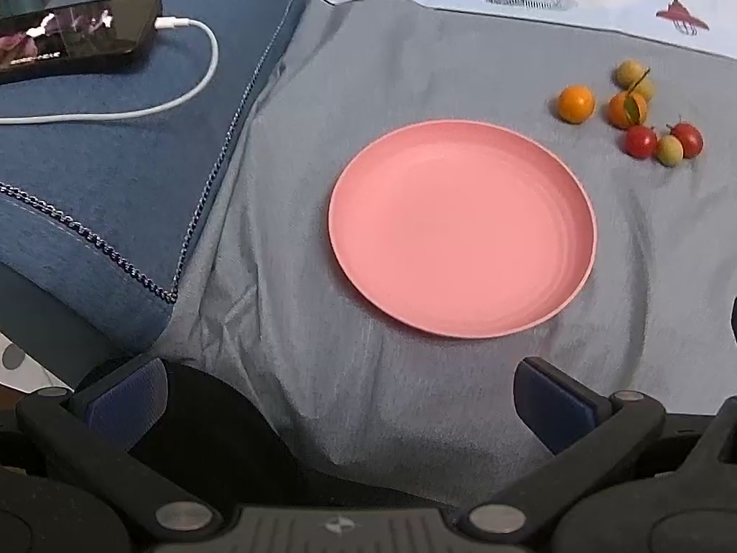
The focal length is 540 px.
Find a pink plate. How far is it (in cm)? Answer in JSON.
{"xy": [459, 226], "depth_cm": 40.1}
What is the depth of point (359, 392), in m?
0.336
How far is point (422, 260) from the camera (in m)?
0.385
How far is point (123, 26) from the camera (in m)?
0.322
